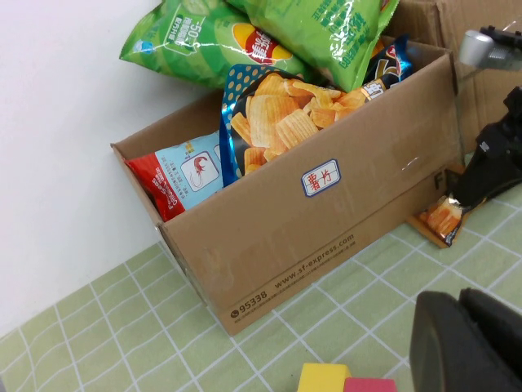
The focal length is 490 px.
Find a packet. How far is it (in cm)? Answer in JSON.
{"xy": [189, 40], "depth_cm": 47.3}
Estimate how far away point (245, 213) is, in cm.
42.1
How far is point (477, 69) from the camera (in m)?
0.521
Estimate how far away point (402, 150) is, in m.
0.478
